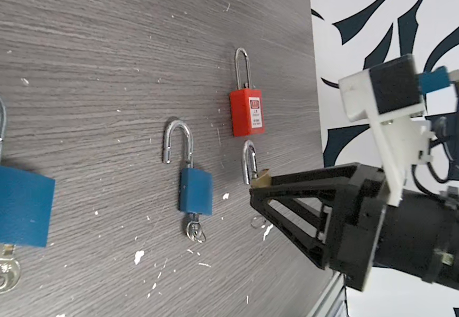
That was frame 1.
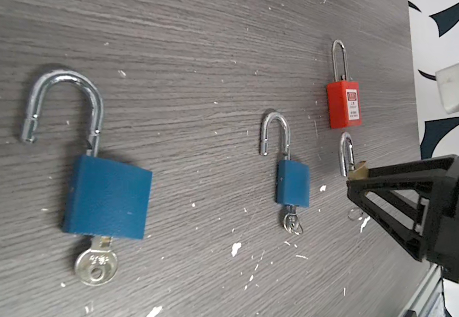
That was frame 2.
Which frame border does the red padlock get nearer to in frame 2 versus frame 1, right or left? right
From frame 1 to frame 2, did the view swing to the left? yes
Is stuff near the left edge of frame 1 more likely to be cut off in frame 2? no
